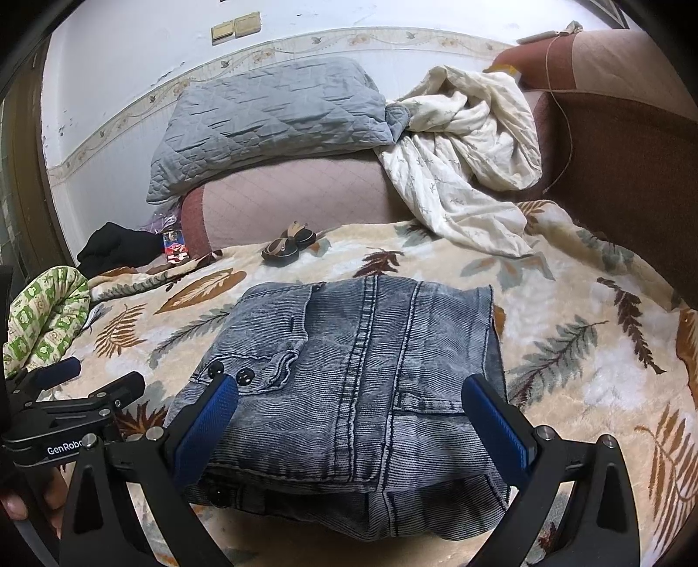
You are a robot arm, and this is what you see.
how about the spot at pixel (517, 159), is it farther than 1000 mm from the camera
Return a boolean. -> False
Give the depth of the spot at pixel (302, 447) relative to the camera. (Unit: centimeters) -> Around 11.7 cm.
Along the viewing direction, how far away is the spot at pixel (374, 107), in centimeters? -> Looks like 44.8 cm.
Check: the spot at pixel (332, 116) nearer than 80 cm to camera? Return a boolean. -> True
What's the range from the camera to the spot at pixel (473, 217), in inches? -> I'd estimate 16.1 in.
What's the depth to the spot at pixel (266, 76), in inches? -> Maybe 19.6 in.
